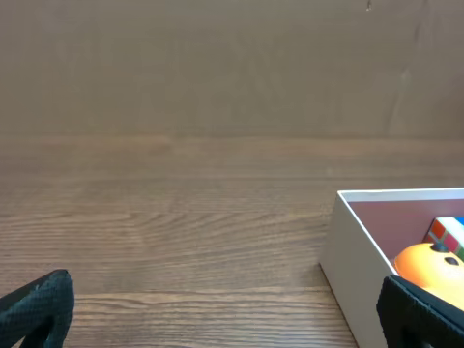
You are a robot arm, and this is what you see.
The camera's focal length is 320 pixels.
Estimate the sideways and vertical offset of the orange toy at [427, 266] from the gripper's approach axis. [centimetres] right by 15.9 centimetres / down by 10.3 centimetres
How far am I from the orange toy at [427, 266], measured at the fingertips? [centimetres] 22.5 centimetres
